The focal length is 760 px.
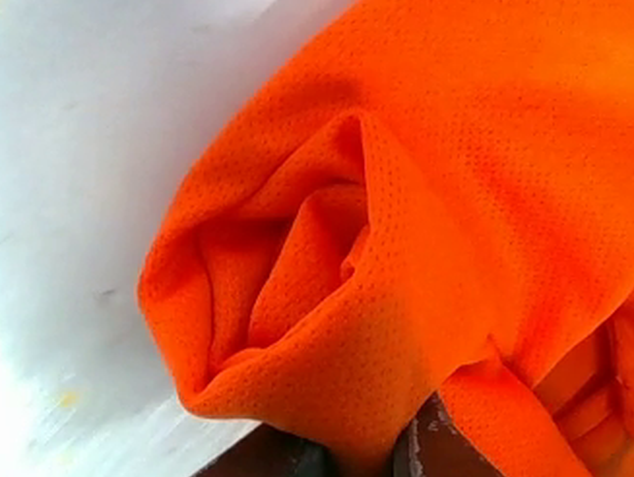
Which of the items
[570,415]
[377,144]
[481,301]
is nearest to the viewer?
[377,144]

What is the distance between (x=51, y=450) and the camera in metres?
0.150

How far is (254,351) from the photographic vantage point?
121mm

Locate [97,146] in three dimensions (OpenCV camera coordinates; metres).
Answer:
(-0.036, -0.015, 0.133)

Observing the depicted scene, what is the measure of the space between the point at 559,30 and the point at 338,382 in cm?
8.1

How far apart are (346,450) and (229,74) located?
0.070 m

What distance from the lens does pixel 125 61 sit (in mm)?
130

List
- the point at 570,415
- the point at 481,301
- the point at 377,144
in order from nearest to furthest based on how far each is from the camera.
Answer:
the point at 377,144, the point at 481,301, the point at 570,415

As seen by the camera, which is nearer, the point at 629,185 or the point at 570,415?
the point at 629,185

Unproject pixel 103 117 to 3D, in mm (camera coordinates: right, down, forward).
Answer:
(-35, -20, 132)

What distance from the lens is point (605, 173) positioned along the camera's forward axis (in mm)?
146

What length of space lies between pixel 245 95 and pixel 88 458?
7.8 cm

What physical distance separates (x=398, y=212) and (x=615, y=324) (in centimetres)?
8.1

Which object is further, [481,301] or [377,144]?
[481,301]

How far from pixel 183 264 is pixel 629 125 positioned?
0.090 metres

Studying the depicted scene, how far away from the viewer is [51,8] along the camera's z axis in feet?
0.404

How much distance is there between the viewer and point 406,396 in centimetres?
11.5

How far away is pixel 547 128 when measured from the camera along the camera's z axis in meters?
0.143

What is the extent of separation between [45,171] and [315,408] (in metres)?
0.060

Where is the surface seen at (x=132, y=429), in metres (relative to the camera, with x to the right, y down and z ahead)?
(-0.037, 0.039, 0.156)

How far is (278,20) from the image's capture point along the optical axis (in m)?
0.136

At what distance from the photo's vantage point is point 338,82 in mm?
132

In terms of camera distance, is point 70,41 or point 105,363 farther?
point 105,363
